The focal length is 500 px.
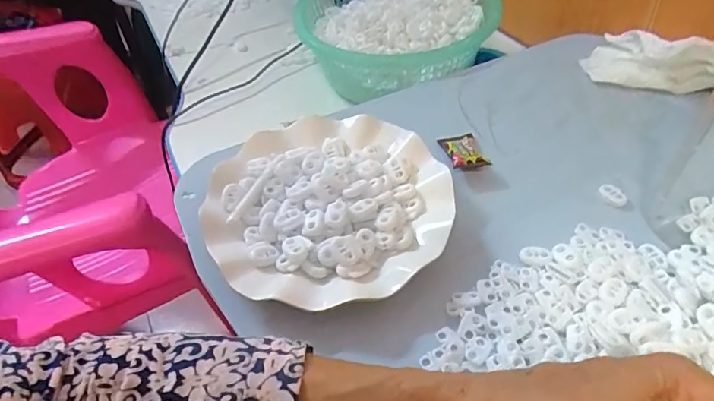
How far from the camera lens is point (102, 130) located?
1.043m

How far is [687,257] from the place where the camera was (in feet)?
1.099

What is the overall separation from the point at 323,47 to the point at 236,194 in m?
0.283

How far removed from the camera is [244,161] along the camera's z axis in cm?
40.5

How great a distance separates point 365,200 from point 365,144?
6.9cm

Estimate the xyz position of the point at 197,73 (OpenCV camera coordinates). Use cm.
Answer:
(-21.9, -17.6, 68.4)

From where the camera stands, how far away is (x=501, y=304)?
1.077ft

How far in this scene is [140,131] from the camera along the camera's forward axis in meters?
1.062

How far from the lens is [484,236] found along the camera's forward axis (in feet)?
1.212

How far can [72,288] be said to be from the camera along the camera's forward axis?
66.0 centimetres

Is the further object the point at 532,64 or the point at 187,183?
the point at 532,64

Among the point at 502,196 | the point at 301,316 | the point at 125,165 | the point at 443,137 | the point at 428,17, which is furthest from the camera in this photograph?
the point at 125,165

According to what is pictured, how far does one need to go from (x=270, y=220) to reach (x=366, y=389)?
163 mm

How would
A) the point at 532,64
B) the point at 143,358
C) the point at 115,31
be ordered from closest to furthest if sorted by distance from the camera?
1. the point at 143,358
2. the point at 532,64
3. the point at 115,31

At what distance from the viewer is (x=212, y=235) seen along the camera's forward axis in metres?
0.358

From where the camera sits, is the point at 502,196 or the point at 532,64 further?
the point at 532,64

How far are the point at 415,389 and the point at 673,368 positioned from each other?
4.35 inches

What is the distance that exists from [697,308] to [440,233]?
162 millimetres

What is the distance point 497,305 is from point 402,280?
0.215 ft

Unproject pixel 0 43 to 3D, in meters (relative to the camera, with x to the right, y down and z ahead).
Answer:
(-0.636, -0.280, 0.884)

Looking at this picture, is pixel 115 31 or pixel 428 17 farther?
pixel 115 31

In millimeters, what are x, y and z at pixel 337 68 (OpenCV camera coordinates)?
(-22, -151, 568)

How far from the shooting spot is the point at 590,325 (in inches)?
12.04
